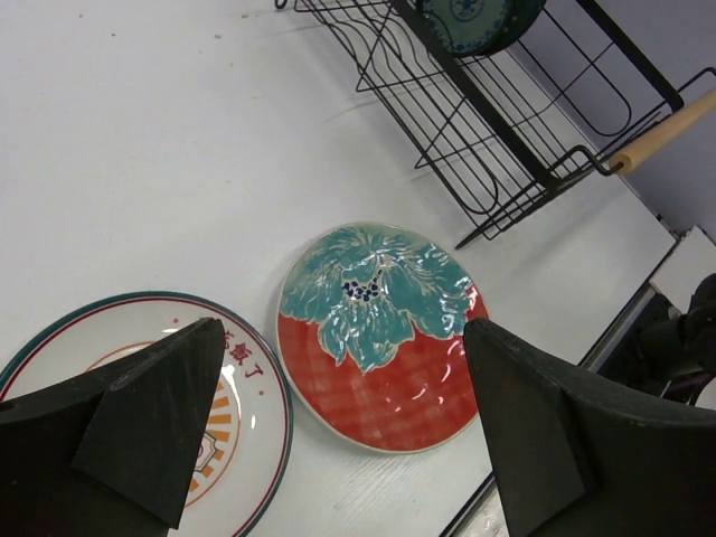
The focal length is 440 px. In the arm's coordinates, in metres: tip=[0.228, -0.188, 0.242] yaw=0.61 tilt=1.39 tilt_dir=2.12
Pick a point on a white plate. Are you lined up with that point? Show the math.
White plate: at (242, 459)
Going straight down, the gripper lands at: (257, 425)
Error right in the image: about -0.009 m
Error up in the image: about -0.025 m
Image right, in the arm's axes = (cos(yaw), sin(yaw)) = (cos(0.61), sin(0.61)) = (0.820, 0.573)
Image up, in the arm's axes = (-sin(yaw), cos(yaw)) = (-0.573, 0.820)
Move = error right * image right + error up * image up = -0.009 * (0.820, 0.573) + (-0.025) * (-0.573, 0.820) = (0.007, -0.026) m
Target = tip + move = (0.228, -0.188) + (0.007, -0.026) = (0.235, -0.214) m
Length of the move = sqrt(0.007^2 + (-0.026)^2) = 0.027 m
Lined up (within 0.02 m)? 0.027 >= 0.02, so no
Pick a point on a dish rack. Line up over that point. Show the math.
Dish rack: at (500, 133)
Going straight down, the gripper lands at: (257, 425)
Error right in the image: about 0.163 m
Error up in the image: about 0.226 m
Image right, in the arm's axes = (cos(yaw), sin(yaw)) = (cos(0.61), sin(0.61)) = (0.820, 0.573)
Image up, in the arm's axes = (-sin(yaw), cos(yaw)) = (-0.573, 0.820)
Move = error right * image right + error up * image up = 0.163 * (0.820, 0.573) + 0.226 * (-0.573, 0.820) = (0.004, 0.279) m
Target = tip + move = (0.228, -0.188) + (0.004, 0.279) = (0.232, 0.091) m
Length of the move = sqrt(0.004^2 + 0.279^2) = 0.279 m
Already lined up (within 0.02 m)? 0.279 >= 0.02, so no
